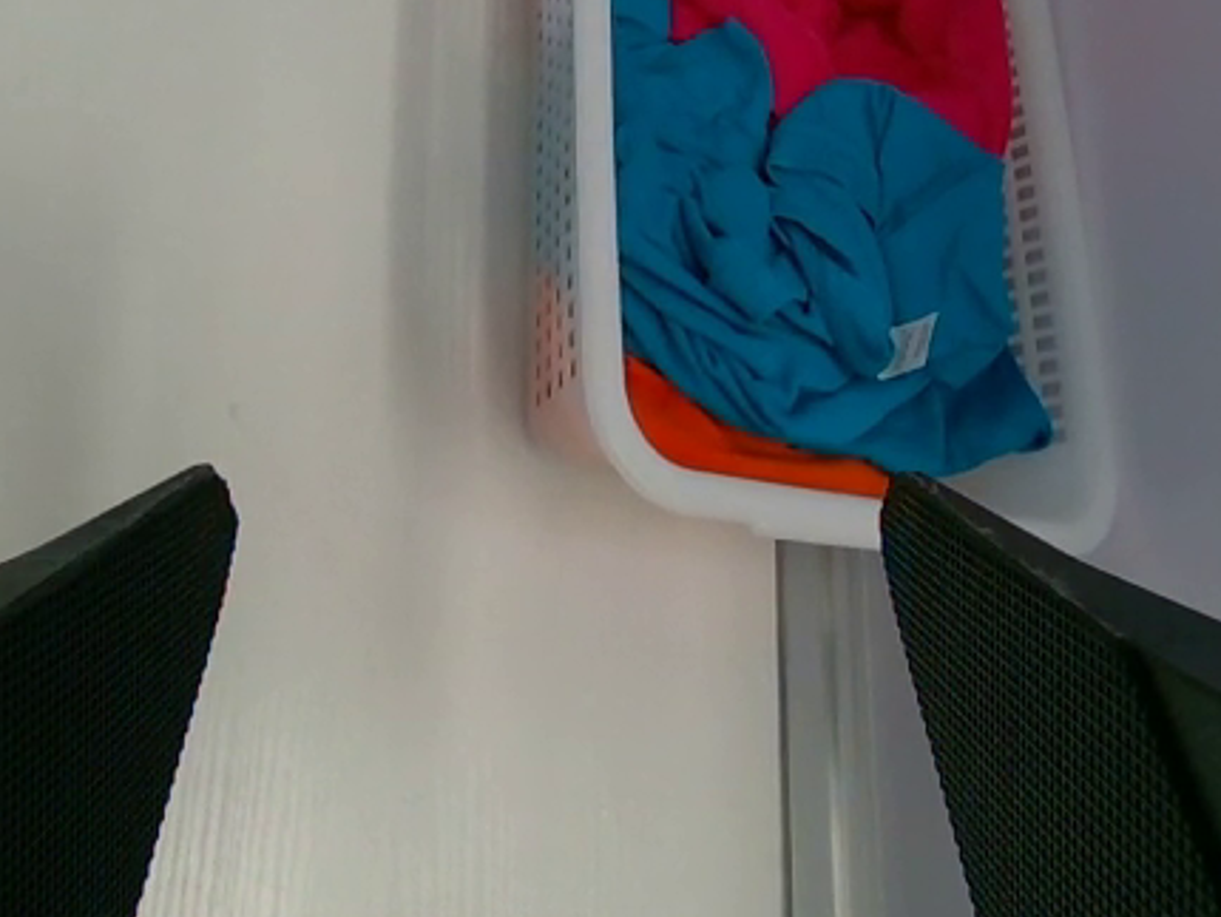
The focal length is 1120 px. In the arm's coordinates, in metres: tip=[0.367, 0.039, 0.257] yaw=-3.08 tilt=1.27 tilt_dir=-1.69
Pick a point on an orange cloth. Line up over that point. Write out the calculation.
Orange cloth: at (694, 441)
Spot straight below the gripper: (182, 639)
Gap right in the image ≈ 0.149 m
Gap up in the image ≈ 0.069 m
Image right, in the arm's axes = (cos(yaw), sin(yaw)) = (cos(-3.08), sin(-3.08)) = (-0.998, -0.062)
Image up, in the arm's axes = (-sin(yaw), cos(yaw)) = (0.062, -0.998)
Move = gap right · image right + gap up · image up = 0.149 · (-0.998, -0.062) + 0.069 · (0.062, -0.998) = (-0.144, -0.078) m
New position = tip + move = (0.367, 0.039) + (-0.144, -0.078) = (0.223, -0.039) m
Distance to move = √((-0.144)² + (-0.078)²) = 0.164 m
Lined up before the move (within 0.02 m)? 0.164 ≥ 0.02, so no
